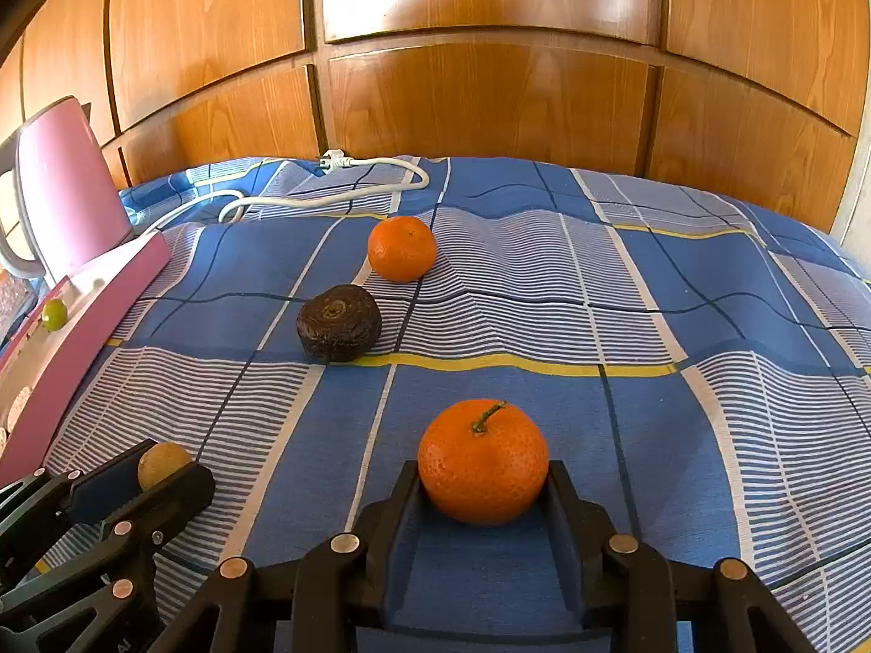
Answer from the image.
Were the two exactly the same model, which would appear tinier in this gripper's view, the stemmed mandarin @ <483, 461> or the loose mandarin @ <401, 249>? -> the loose mandarin
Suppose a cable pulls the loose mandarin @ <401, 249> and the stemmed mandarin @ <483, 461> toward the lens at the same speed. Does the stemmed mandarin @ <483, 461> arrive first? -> yes
